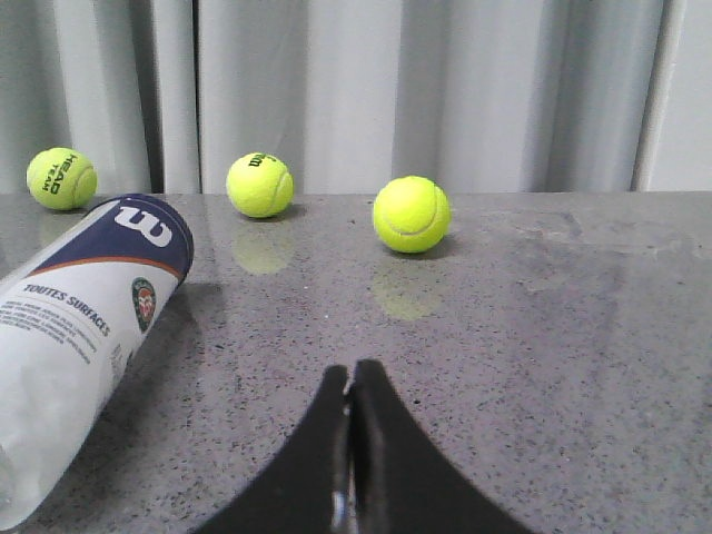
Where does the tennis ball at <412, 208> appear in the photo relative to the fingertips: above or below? The tennis ball at <412, 208> appears above the fingertips in the photo.
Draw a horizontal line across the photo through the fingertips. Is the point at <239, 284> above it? Yes.
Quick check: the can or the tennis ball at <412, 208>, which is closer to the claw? That's the can.
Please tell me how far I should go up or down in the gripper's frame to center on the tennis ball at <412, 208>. It's 0.050 m down.
